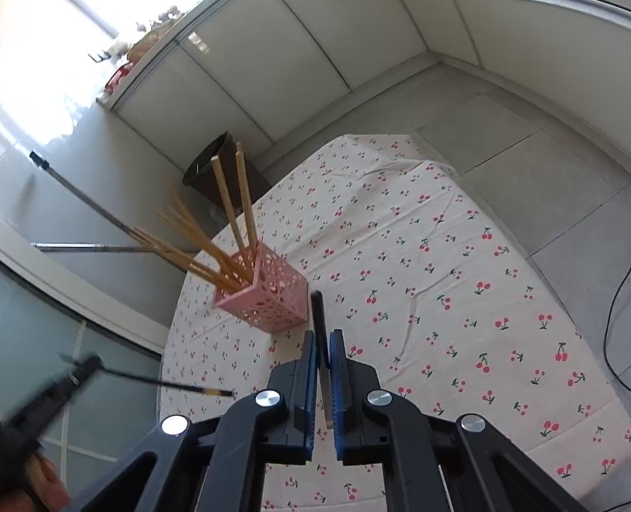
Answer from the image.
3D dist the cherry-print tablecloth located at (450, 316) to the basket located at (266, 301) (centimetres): 20.3
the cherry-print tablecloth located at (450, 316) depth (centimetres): 27.2
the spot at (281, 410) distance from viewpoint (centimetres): 7.3
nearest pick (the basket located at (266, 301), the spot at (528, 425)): spot at (528, 425)
